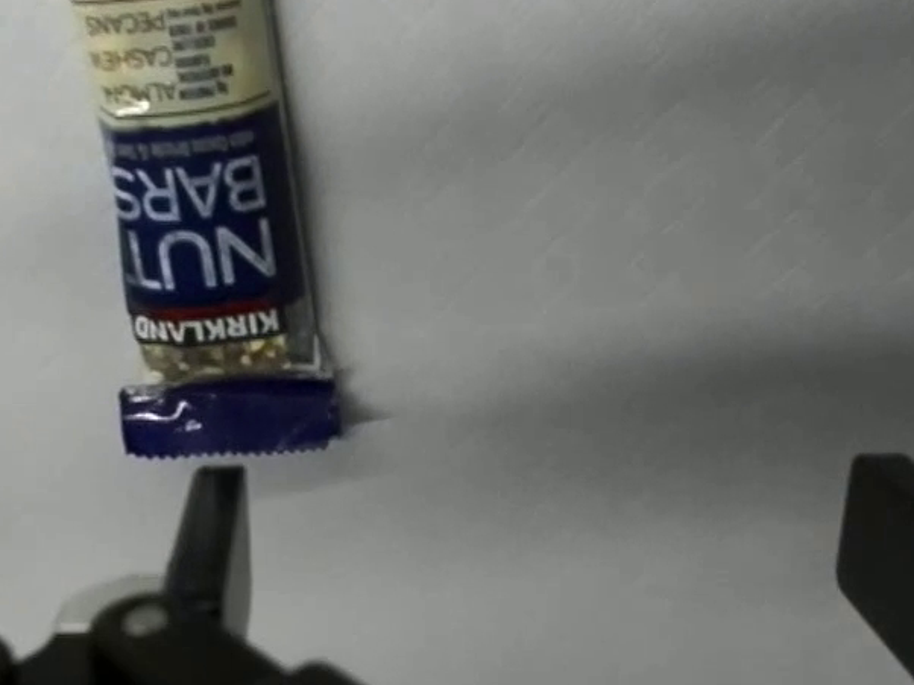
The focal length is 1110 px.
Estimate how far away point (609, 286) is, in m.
0.23
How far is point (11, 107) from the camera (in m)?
0.22
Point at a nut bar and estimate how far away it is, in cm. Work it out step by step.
Location: (199, 178)
Endpoints: (107, 157), (290, 128)
Span in the image = √((290 - 107)² + (157 - 128)²) = 185 px
True span ≈ 3.5 cm
Distance from the camera = focal length · true span / span in the image = 1110 · 3.5 / 185 = 21.0 cm
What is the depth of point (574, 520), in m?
0.25
